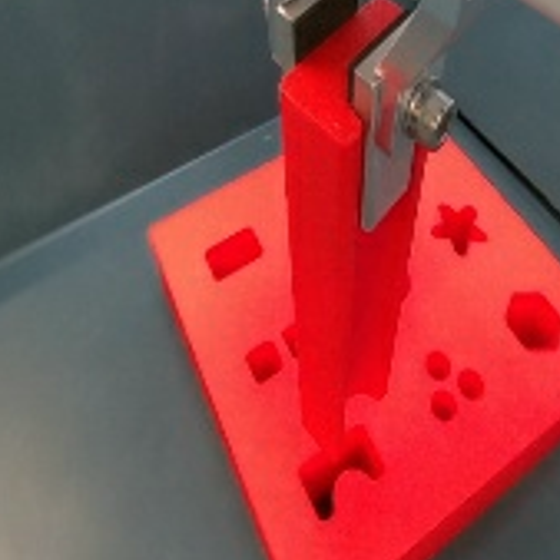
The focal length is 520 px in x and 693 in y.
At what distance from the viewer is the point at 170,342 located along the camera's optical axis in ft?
1.246

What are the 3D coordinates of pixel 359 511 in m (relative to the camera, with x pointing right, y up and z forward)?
(0.041, -0.088, 0.259)

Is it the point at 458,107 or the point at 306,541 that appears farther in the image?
the point at 458,107

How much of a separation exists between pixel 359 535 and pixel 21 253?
32.6 cm

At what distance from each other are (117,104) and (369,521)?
1.030ft

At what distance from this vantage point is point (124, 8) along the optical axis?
15.83 inches

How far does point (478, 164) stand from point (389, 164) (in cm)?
35.1

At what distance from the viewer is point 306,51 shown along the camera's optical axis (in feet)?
0.427

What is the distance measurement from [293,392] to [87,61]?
256 millimetres

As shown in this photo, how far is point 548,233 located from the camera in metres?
0.401

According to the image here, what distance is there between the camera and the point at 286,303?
325mm

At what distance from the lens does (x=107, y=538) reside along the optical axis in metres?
0.314

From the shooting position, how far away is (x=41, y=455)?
344 mm

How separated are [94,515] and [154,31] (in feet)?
0.897

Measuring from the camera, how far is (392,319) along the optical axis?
0.670 feet

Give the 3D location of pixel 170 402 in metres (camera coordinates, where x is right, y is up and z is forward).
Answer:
(-0.073, -0.062, 0.356)

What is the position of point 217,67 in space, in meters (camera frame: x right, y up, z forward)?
(-0.054, 0.138, 0.452)

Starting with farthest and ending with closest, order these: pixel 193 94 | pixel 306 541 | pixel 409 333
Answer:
pixel 193 94
pixel 409 333
pixel 306 541

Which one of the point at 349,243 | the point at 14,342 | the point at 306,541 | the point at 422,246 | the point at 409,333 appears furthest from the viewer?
the point at 14,342

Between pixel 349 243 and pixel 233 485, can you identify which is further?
pixel 233 485

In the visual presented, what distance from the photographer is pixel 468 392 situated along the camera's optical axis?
0.301m

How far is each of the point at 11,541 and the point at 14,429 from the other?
0.192 feet

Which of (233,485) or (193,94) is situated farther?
(193,94)
